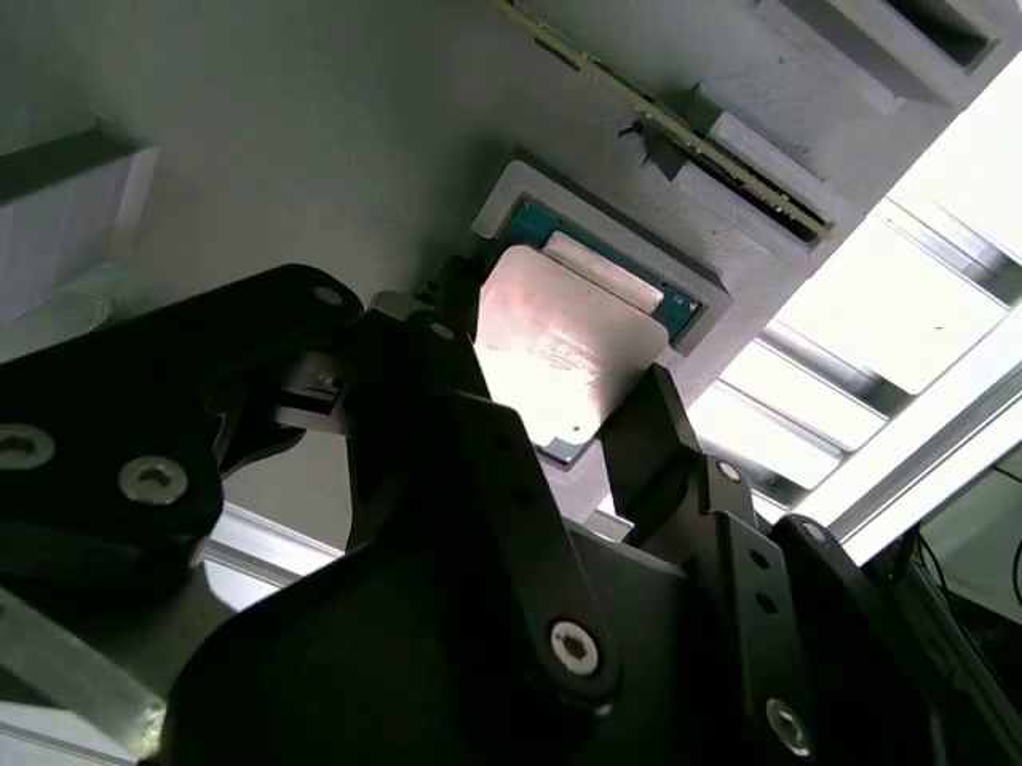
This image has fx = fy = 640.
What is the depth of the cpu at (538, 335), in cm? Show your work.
Physical size ~ 4.4 cm
Edge pixels: (480, 288), (619, 401)
Size in pixels = sqrt((619 - 480)**2 + (401 - 288)**2) = 179 px
Distance = focal length * physical size / size in pixels = 640 * 4.4 / 179 = 15.7 cm
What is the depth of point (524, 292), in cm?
14.0
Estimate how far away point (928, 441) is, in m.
0.180
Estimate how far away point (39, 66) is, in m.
0.131
